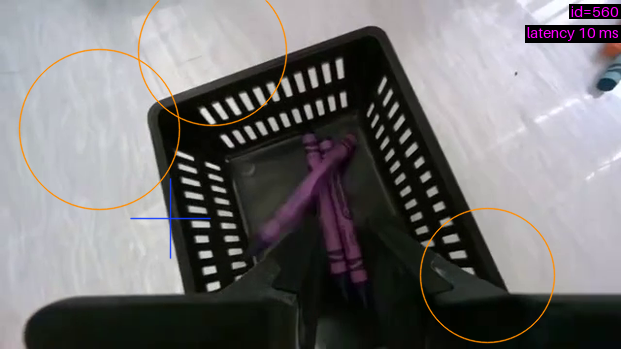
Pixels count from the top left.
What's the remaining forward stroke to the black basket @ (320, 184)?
~0.062 m
